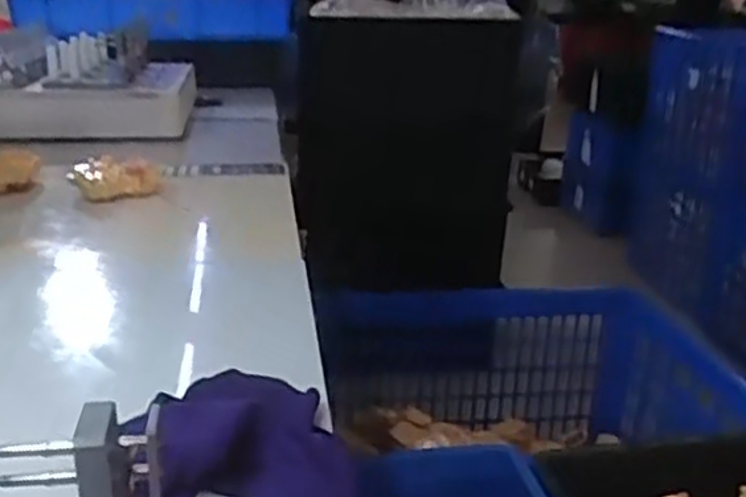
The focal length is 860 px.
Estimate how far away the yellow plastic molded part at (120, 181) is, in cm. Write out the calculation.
Endpoints: (73, 182), (162, 171)
True size ~ 11.3 cm
Apparent size = sqrt((162 - 73)**2 + (182 - 171)**2) = 90 px
Distance = focal length * true size / apparent size = 860 * 11.3 / 90 = 108.0 cm
